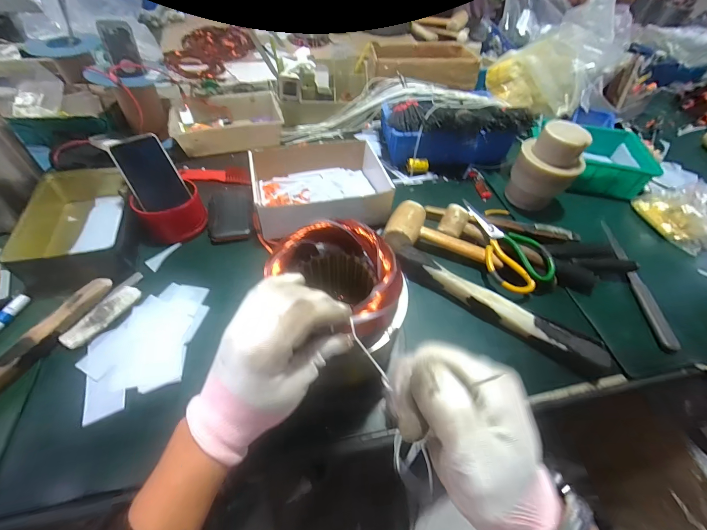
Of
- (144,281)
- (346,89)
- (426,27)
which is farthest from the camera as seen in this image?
(426,27)

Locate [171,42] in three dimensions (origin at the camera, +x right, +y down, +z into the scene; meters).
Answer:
(-0.722, -0.884, 1.226)

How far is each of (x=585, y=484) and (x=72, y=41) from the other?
1.779 meters

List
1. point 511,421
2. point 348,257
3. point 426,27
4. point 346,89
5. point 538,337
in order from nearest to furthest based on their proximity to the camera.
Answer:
point 511,421
point 348,257
point 538,337
point 346,89
point 426,27

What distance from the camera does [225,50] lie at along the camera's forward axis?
114.2 cm

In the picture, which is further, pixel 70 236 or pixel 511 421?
pixel 70 236

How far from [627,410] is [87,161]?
1.391 m

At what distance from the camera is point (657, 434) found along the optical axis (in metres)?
0.724

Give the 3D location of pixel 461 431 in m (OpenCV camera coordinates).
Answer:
(0.053, 0.082, 0.152)

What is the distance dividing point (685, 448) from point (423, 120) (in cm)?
91.3

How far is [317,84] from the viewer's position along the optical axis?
777mm

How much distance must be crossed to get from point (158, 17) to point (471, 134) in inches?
58.78

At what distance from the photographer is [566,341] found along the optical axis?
1.401 feet

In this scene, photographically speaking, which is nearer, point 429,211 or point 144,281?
point 144,281

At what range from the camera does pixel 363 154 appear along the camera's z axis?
0.670 m

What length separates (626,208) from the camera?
2.294 ft

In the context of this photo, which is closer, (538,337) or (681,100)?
(538,337)

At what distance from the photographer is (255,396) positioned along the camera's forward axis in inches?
9.01

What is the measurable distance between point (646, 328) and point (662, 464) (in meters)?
0.503

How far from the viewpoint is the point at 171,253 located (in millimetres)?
528

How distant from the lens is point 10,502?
31.8cm

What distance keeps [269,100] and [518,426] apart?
900 mm

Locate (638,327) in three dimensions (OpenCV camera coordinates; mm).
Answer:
(444, 98, 482)
